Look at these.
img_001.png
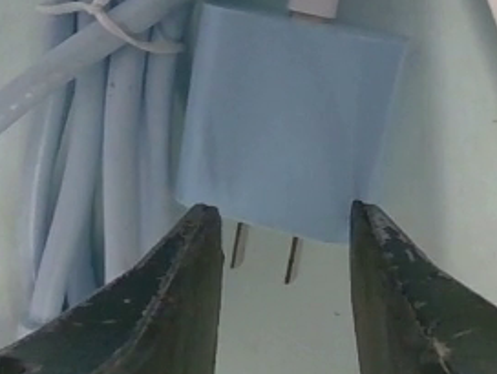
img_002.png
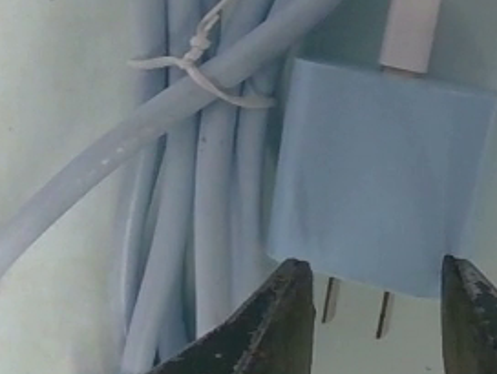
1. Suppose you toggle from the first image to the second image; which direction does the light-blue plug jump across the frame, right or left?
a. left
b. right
b
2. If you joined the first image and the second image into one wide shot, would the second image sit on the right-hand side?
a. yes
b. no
b
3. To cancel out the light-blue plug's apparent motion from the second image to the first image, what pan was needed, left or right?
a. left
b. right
a
